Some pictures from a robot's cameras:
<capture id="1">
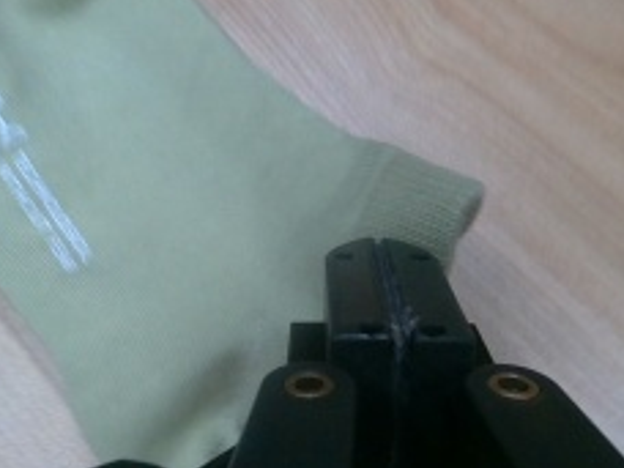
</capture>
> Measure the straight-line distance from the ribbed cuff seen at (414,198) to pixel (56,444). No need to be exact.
10 centimeters
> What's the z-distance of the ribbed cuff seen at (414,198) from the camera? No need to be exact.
10 centimeters
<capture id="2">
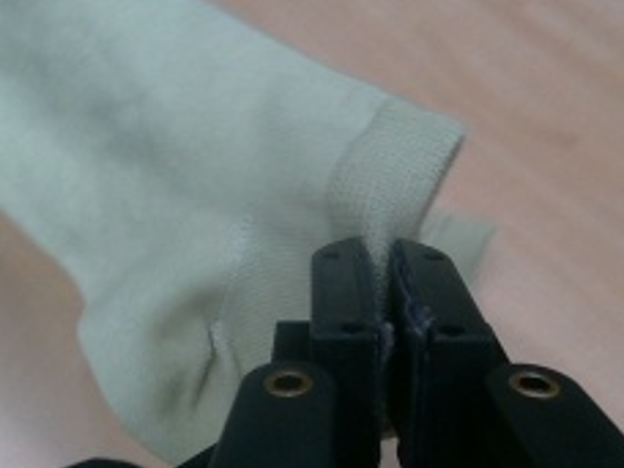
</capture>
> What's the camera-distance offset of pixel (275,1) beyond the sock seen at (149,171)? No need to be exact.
19 centimeters
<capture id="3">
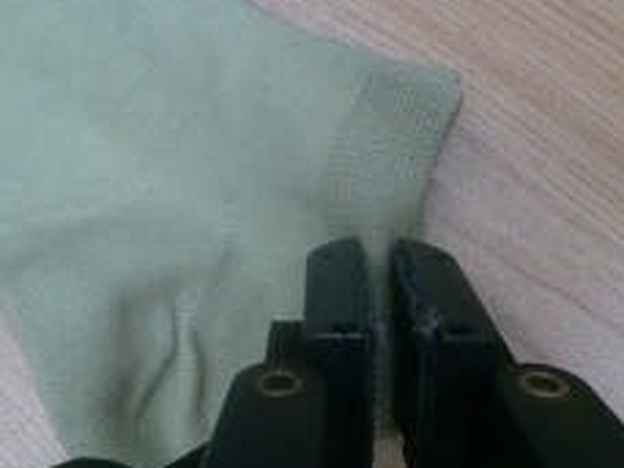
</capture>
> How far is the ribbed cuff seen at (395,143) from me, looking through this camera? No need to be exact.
10 centimeters
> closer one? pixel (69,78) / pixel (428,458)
Pixel (428,458)
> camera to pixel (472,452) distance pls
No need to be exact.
8 centimeters
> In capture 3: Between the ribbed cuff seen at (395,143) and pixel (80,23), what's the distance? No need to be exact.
7 centimeters
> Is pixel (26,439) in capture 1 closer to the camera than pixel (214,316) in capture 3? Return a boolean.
False
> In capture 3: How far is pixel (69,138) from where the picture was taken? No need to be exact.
11 centimeters
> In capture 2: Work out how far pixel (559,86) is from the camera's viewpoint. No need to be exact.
29 centimeters
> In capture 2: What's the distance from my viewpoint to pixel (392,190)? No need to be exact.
10 centimeters
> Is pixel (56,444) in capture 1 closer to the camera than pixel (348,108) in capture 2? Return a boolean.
False
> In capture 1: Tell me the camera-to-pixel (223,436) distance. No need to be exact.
12 centimeters
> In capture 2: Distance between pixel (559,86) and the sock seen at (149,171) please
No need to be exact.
24 centimeters
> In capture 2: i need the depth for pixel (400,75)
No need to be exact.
29 centimeters
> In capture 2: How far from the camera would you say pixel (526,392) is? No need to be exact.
7 centimeters
